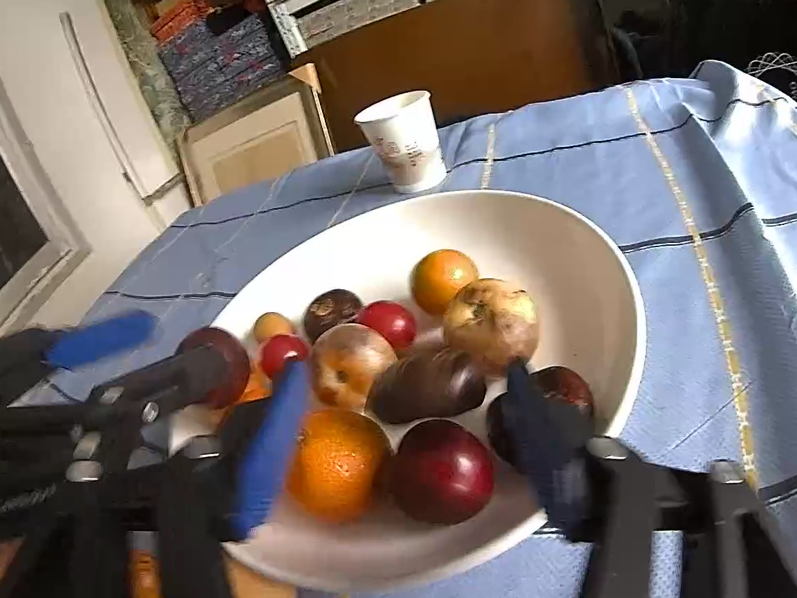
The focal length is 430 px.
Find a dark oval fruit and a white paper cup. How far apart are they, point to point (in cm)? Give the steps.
Dark oval fruit: at (425, 384), depth ≈ 16.0 cm
White paper cup: at (405, 138), depth ≈ 37.9 cm
Difference across the image ≈ 15.8 cm
Depth difference = 37.9 - 16.0 = 21.9 cm
Distance = sqrt(difference across the image^2 + depth difference^2) = sqrt(15.8^2 + 21.9^2) = 27.0 cm
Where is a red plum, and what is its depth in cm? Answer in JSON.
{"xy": [440, 470], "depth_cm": 13.0}
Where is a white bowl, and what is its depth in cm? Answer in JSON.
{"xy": [578, 228], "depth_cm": 22.0}
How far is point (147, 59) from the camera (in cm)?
134.2
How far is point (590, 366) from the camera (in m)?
0.169
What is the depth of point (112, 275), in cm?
123.7
